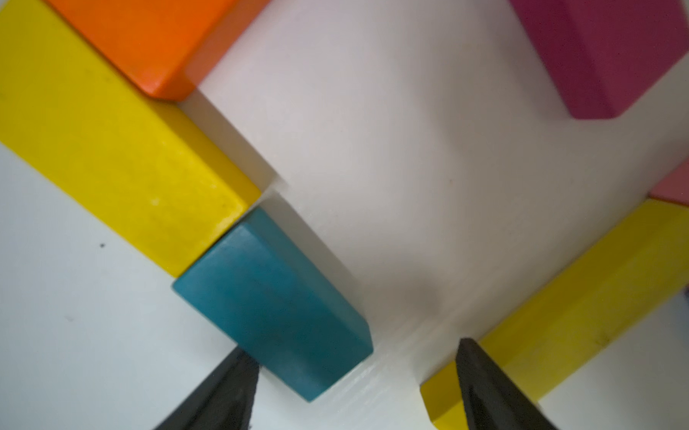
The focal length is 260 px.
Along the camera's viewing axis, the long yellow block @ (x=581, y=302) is 9 cm out.
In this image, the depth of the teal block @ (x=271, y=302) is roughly 8 cm.
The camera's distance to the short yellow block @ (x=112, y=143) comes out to 6 cm.
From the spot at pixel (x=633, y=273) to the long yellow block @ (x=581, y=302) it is 2 cm.
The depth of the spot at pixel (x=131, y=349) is 9 cm.
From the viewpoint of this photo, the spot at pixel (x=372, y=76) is 8 cm away.
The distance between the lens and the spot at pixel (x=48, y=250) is 8 cm.
